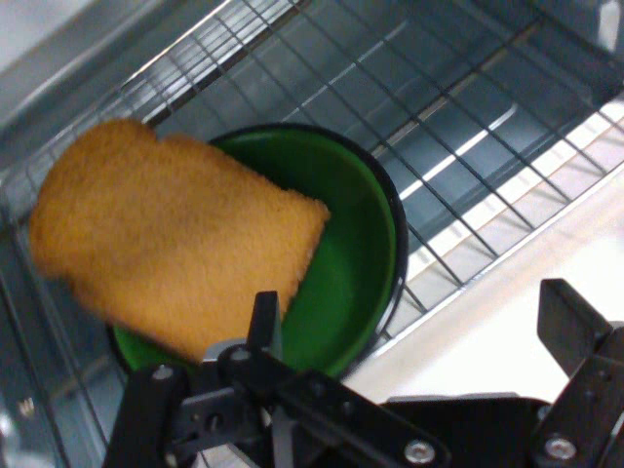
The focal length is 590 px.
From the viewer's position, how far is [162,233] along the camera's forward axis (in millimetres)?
315

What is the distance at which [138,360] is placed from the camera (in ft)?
1.016

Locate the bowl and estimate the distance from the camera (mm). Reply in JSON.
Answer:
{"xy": [356, 253], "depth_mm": 335}

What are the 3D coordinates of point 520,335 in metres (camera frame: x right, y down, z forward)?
(0.123, 0.061, 0.353)

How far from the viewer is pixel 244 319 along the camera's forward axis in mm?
309

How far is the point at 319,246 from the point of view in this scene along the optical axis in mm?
351

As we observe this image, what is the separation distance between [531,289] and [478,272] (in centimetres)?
3.3

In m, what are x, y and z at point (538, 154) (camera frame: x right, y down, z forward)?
(0.153, -0.053, 0.401)

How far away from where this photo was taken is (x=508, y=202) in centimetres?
38.9

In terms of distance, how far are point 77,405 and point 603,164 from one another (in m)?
0.391

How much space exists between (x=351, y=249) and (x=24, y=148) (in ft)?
1.154

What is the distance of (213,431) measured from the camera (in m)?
0.130

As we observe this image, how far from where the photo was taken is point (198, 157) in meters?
0.326

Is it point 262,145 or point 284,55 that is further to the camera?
point 284,55

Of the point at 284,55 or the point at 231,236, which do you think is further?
the point at 284,55

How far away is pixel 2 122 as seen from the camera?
518 millimetres

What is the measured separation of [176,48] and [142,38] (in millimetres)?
32

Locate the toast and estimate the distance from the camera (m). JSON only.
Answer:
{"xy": [171, 230], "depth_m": 0.316}
